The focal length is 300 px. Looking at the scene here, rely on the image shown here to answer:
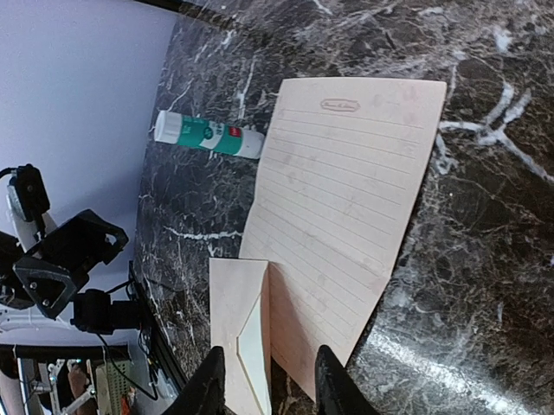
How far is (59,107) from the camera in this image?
0.568 meters

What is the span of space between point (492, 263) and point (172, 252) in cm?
40.5

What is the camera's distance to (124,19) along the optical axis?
60.5 centimetres

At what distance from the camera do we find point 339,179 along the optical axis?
6.87 inches

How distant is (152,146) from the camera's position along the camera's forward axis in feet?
2.003

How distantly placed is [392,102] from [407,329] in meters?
0.120

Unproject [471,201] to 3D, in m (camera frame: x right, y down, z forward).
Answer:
(0.088, -0.003, 0.109)

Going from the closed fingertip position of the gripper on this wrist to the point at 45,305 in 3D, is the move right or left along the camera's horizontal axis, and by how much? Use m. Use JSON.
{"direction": "left", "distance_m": 0.215}

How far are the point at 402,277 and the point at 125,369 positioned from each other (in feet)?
3.026

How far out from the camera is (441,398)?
0.343ft

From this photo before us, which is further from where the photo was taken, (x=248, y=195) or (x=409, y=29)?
(x=248, y=195)

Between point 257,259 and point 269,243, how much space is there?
2.2cm

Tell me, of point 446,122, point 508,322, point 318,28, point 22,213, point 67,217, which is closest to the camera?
point 508,322

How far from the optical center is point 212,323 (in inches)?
11.67

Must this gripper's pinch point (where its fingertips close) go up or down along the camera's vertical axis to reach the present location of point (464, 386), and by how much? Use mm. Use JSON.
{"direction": "down", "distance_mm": 29}

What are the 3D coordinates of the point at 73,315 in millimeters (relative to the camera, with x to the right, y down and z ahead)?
(-380, 207, 464)

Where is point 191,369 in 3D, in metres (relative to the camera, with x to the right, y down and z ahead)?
(-0.102, 0.214, 0.345)

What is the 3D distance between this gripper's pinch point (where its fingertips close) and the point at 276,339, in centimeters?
12.5

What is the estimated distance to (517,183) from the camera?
0.092 metres

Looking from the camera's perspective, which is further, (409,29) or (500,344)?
(409,29)

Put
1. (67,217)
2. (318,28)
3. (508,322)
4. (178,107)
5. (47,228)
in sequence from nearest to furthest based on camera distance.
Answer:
1. (508,322)
2. (318,28)
3. (47,228)
4. (178,107)
5. (67,217)

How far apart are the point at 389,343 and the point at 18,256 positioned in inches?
15.44

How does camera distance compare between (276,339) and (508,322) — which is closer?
(508,322)

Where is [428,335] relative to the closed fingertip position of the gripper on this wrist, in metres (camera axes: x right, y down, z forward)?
(0.075, 0.009, 0.024)

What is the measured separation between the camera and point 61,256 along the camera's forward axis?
265 mm

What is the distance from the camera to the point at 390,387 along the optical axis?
0.128 m

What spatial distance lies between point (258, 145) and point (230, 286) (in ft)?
0.429
